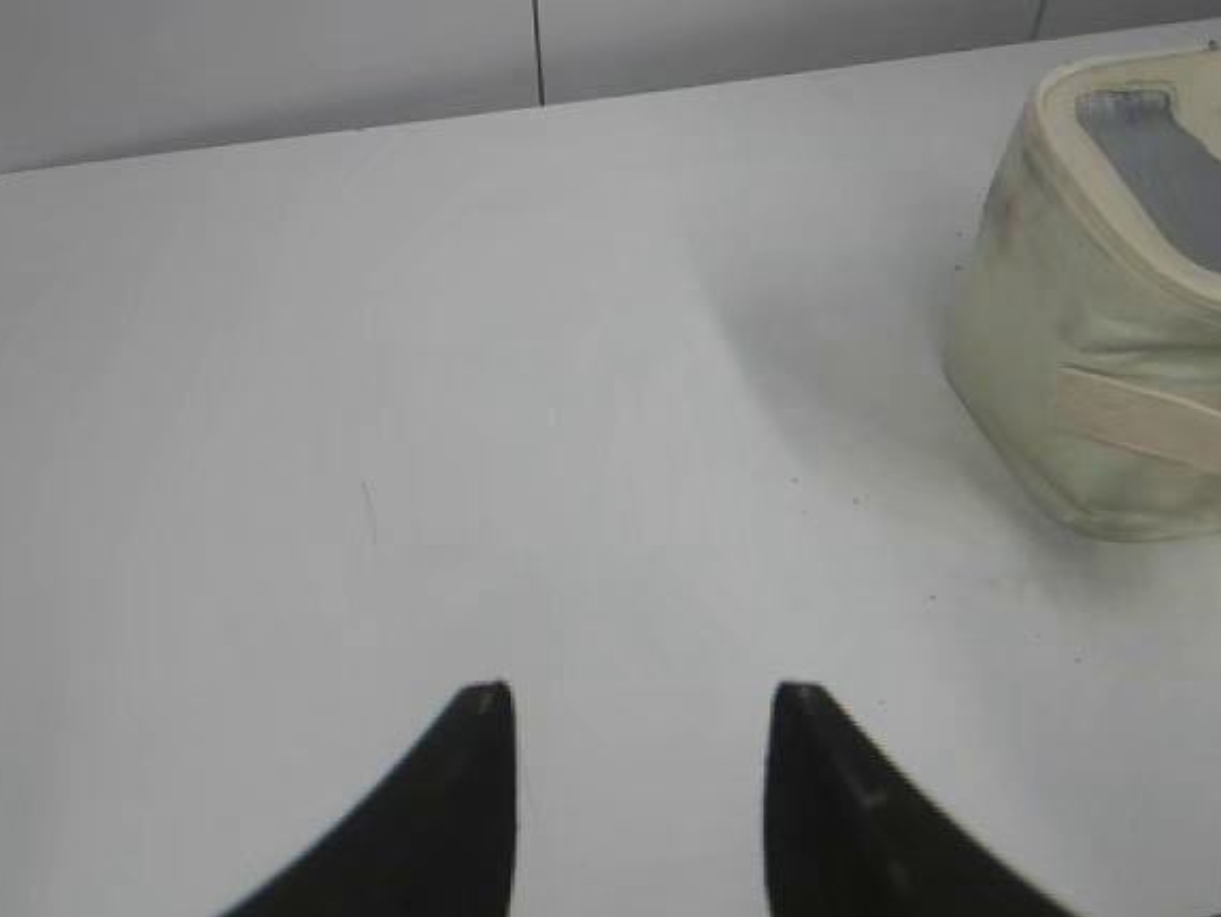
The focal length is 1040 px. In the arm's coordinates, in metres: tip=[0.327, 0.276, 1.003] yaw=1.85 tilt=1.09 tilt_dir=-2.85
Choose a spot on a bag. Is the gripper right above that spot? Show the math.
Bag: pixel (1126, 298)
Where the gripper would land: below the picture
Offset right in the picture ≈ 0.164 m
Offset up in the picture ≈ 0.227 m
Picture right, in the arm's axes = (cos(yaw), sin(yaw)) = (cos(1.85), sin(1.85)) = (-0.276, 0.961)
Picture up, in the arm's axes = (-sin(yaw), cos(yaw)) = (-0.961, -0.276)
Move = offset right × picture right + offset up × picture up = 0.164 × (-0.276, 0.961) + 0.227 × (-0.961, -0.276) = (-0.263, 0.095) m
Goal = tip + move = (0.327, 0.276) + (-0.263, 0.095) = (0.064, 0.371) m
Length of the move = √((-0.263)² + 0.095²) = 0.280 m
Lined up (within 0.02 m)? 0.280 ≥ 0.02, so no
